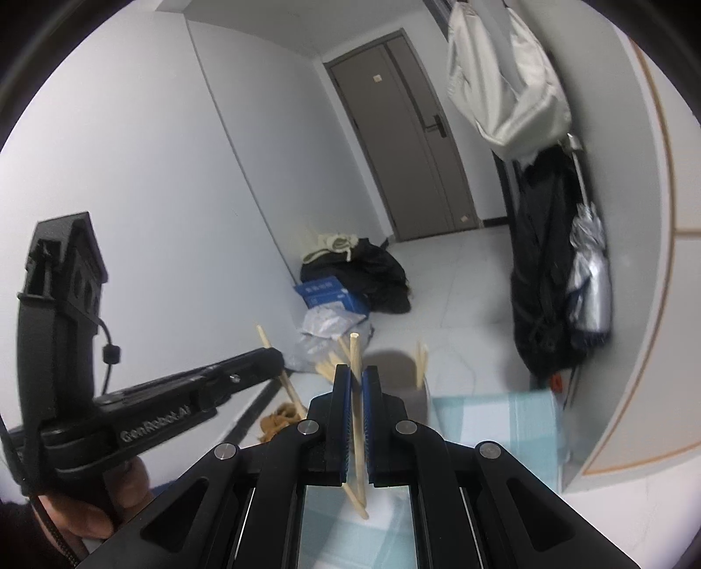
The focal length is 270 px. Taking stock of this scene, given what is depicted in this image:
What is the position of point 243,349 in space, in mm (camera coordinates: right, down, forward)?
(-533, 217, 1169)

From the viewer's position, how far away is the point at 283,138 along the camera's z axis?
1487 millimetres

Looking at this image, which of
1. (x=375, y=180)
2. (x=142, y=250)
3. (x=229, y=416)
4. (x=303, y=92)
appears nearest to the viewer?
(x=142, y=250)

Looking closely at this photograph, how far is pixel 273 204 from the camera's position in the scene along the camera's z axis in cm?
140.8

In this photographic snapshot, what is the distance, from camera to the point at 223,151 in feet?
3.610

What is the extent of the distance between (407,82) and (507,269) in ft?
5.823

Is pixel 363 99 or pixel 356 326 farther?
pixel 363 99

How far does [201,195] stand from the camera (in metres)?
1.013

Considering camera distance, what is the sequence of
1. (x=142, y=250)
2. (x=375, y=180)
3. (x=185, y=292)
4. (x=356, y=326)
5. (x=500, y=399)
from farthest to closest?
(x=375, y=180)
(x=356, y=326)
(x=185, y=292)
(x=142, y=250)
(x=500, y=399)

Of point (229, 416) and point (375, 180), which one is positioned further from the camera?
point (375, 180)

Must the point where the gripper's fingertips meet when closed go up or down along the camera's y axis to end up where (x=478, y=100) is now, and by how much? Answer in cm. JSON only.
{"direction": "up", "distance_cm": 35.4}

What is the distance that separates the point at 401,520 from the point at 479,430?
6.76 inches

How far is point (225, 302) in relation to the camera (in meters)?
1.115

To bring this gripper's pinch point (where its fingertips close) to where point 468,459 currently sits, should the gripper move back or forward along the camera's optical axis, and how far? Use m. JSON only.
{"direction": "back", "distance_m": 0.065}

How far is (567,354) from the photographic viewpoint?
1.295ft

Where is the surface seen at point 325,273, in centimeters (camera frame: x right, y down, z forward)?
(-16.9, -15.4, 139.6)

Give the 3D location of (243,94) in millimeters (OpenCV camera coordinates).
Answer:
(-702, -1282, 1177)

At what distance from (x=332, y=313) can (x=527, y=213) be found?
115.3cm

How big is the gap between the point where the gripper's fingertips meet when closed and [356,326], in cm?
124.2

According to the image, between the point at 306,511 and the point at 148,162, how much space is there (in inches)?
50.88

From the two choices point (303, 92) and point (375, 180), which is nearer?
point (303, 92)

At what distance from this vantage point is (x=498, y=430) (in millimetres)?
323

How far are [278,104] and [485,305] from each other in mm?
1852

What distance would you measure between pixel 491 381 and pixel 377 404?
959 mm

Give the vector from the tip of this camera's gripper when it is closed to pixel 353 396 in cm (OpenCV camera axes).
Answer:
(-0.3, 0.7, -0.9)

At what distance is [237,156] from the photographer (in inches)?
46.53

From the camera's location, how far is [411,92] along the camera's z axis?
1.767 m
